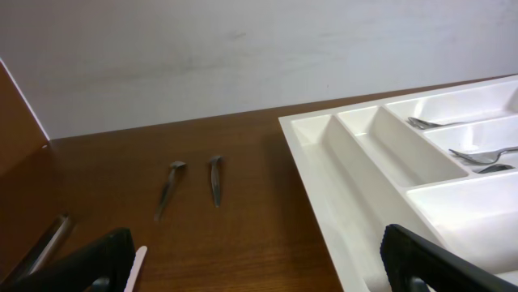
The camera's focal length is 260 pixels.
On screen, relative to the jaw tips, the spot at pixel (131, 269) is lower.
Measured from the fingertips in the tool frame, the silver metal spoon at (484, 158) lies 30.9 cm to the right, 10.0 cm down and 24.5 cm forward.
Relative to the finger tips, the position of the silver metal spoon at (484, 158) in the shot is higher.
